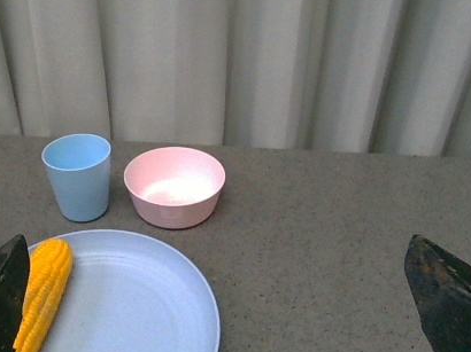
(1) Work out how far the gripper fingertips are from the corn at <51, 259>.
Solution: 0.357 m
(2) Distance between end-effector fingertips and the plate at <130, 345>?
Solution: 0.330 m
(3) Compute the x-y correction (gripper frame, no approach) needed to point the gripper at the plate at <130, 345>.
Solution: 0.043 m to the left, 0.276 m down
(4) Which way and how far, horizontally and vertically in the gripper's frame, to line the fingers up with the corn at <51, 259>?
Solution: 0.120 m to the left, 0.237 m down
